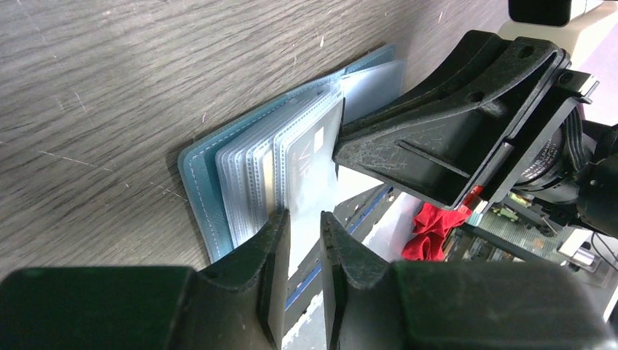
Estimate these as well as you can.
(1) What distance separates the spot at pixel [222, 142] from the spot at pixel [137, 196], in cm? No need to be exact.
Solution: ~4 cm
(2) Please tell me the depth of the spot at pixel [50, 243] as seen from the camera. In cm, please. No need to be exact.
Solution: ~9 cm
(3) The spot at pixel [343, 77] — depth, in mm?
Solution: ~166 mm
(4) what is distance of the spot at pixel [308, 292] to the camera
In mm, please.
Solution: ~277 mm
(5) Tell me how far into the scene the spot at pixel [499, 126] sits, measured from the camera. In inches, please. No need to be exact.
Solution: ~7 in
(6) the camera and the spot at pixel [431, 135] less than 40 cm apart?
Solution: yes
